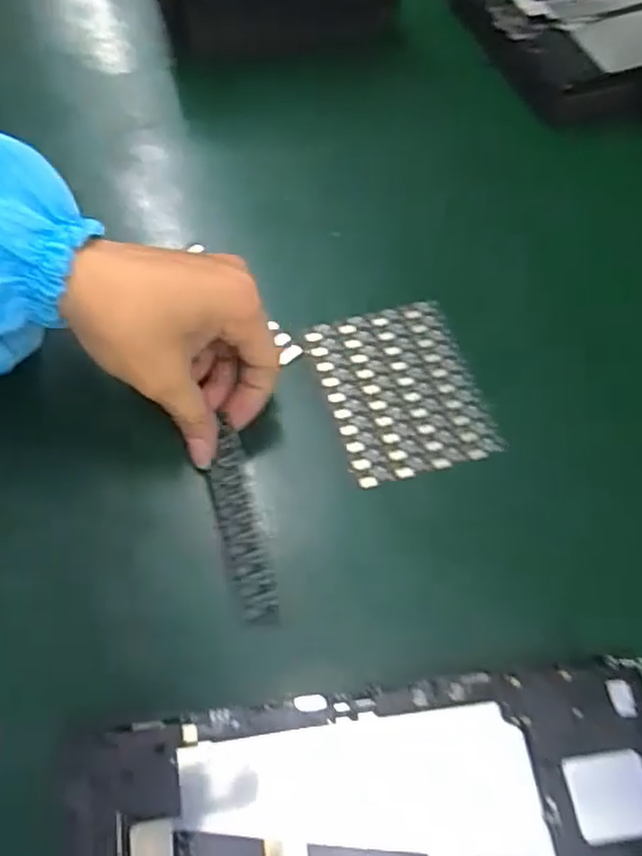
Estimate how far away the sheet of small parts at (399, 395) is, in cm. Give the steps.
Opposite edges: (366, 313), (434, 471)
Real size ≈ 9.2 cm
Apparent size = √((434 - 366)² + (471 - 313)²) = 172 px
Focal length ≈ 690 px
Distance from the camera = focal length · real size / apparent size = 690 · 9.2 / 172 = 36.9 cm
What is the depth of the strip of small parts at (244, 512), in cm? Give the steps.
Opposite edges: (220, 419), (269, 624)
Real size ≈ 10.1 cm
Apparent size = √((269 - 220)² + (624 - 419)²) = 211 px
Distance from the camera = focal length · real size / apparent size = 690 · 10.1 / 211 = 33.0 cm
